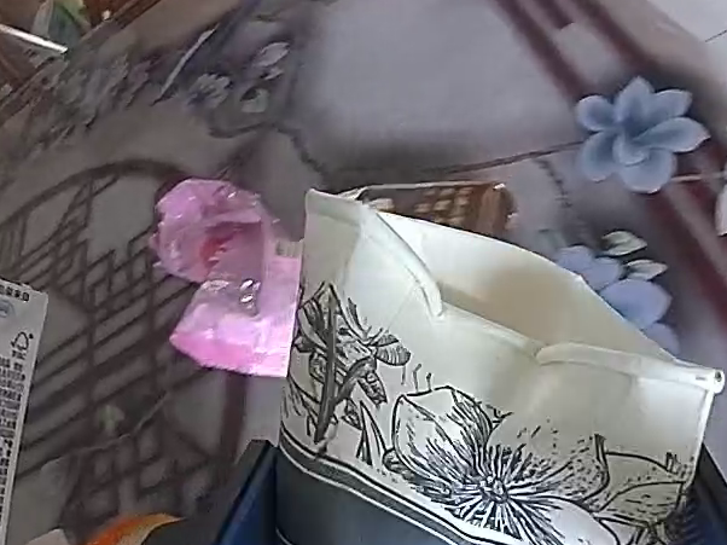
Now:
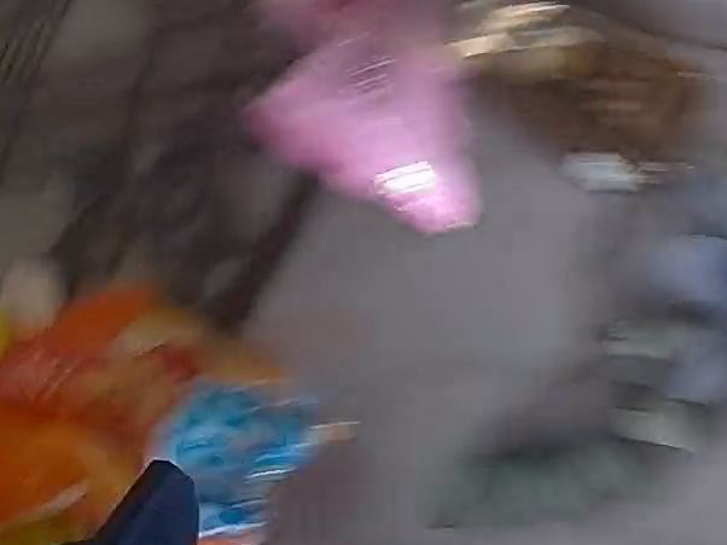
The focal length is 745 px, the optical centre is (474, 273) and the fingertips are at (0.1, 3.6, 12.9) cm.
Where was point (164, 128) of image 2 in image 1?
[118, 393]
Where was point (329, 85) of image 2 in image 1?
[212, 310]
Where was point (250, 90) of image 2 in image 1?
[167, 337]
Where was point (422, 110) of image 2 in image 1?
[284, 307]
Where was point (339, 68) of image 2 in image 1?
[220, 298]
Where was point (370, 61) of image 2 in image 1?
[240, 285]
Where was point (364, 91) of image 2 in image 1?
[241, 309]
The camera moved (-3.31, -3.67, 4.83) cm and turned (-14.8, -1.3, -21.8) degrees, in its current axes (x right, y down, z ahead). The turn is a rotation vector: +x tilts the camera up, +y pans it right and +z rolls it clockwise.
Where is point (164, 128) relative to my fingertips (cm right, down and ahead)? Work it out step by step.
Same point in image 1: (118, 393)
Lens distortion: too large to triangulate
Depth by eye ~ 30.6 cm
Right of the camera ~ -13.8 cm
Down from the camera ~ -6.4 cm
From the fingertips = (right, down, depth) - fingertips = (-13.8, -6.4, 30.6) - (0.1, 3.6, 12.9) = (-13.9, -10.0, 17.7) cm
Between the fingers? no
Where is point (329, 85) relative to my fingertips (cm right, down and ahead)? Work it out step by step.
Same point in image 1: (212, 310)
Lens distortion: small
Without the rotation = (212, 310) rotated by (14.8, 1.3, 21.8) degrees = (263, 19)
Disparity in x = 263 - 329 = -66 px
Pixels from centre = 263 - 474 = -211 px
Depth = (focal length * move right - pixels from centre * move ahead) / disparity = (745 * (-3.31) - (-211) * 4.83) / (-66) = (-2465.95 - (-1019.13)) / (-66) = -1446.82 / (-66) = 21.9 cm
Right of the camera ~ -4.5 cm
Down from the camera ~ -5.8 cm
From the fingertips = (right, down, depth) - fingertips = (-4.5, -5.8, 21.9) - (0.1, 3.6, 12.9) = (-4.6, -9.4, 9.0) cm
Between the fingers? no
